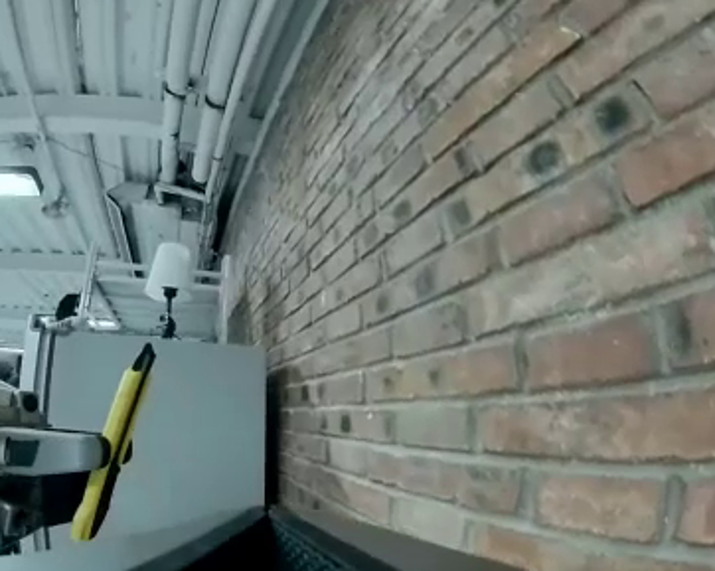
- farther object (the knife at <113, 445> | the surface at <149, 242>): The surface at <149, 242>.
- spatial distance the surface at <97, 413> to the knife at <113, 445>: 443 mm.
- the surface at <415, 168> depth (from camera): 449 mm.
